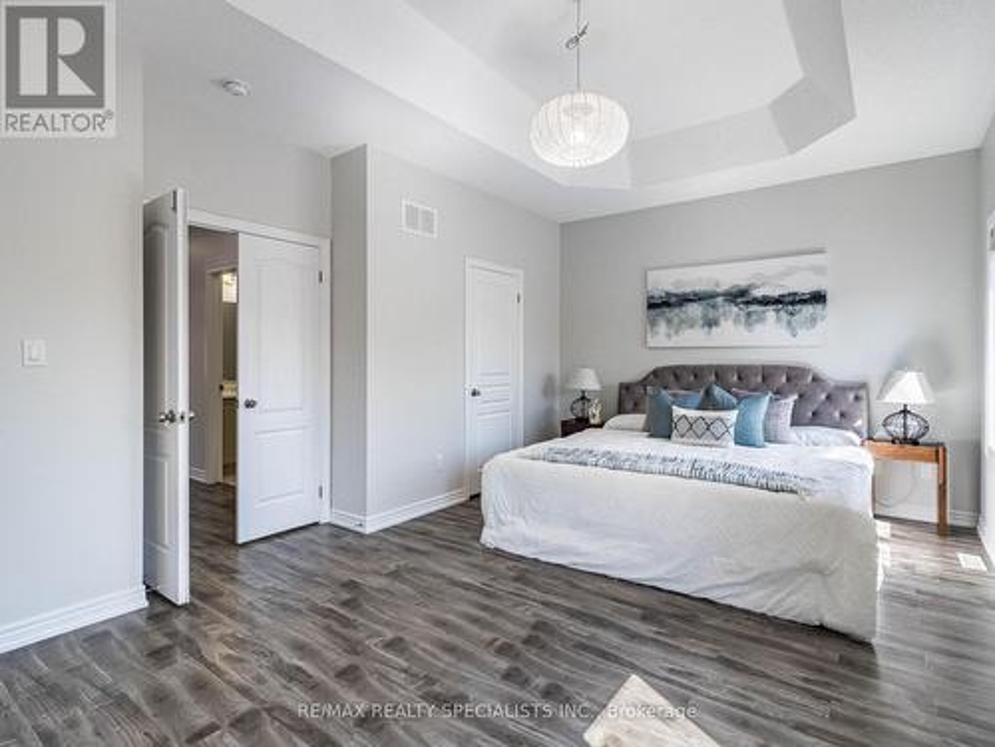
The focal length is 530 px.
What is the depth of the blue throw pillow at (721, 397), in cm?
415.8
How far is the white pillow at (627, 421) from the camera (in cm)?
486.7
